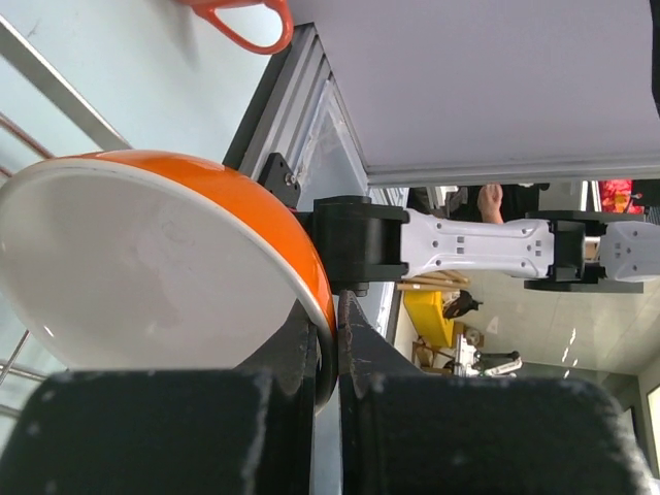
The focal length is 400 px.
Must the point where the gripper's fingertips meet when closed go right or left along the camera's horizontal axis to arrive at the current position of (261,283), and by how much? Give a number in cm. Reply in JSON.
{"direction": "left", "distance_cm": 2.5}

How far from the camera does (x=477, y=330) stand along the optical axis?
199.03 inches

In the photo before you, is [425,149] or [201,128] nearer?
[201,128]

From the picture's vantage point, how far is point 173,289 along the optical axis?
6.49 inches

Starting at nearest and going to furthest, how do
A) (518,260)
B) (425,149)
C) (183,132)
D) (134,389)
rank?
(134,389) < (183,132) < (518,260) < (425,149)

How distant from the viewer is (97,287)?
0.507 ft

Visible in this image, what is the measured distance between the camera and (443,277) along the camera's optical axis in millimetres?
4250

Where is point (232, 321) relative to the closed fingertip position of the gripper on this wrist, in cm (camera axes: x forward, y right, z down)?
(1.8, -4.0, 1.2)

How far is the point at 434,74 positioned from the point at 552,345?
5174 millimetres

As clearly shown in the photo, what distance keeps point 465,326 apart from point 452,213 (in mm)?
3821

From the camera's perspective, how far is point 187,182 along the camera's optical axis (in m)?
0.099

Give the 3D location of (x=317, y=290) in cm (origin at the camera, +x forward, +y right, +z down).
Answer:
(11.0, -0.4, 1.1)

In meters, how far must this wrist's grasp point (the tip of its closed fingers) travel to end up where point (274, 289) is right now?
0.020

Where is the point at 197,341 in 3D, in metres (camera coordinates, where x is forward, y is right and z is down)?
(0.171, -0.058, 0.039)

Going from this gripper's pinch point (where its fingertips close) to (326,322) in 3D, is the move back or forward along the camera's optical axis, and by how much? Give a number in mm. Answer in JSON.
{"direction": "back", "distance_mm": 42}

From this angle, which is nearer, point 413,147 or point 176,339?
point 176,339

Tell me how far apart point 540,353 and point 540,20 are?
5.360 m

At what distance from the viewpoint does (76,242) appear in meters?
0.140

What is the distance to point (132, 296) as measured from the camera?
0.530 feet

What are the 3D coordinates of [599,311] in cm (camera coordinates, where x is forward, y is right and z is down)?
(427.3, 284.8, 65.5)

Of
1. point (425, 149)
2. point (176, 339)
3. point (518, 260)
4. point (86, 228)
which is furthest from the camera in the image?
point (425, 149)

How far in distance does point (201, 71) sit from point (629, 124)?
0.583 meters

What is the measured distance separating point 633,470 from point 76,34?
31.7 centimetres

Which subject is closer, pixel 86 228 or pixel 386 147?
pixel 86 228

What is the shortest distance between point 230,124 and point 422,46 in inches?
11.87

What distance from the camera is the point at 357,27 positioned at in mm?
530

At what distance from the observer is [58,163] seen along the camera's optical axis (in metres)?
0.102
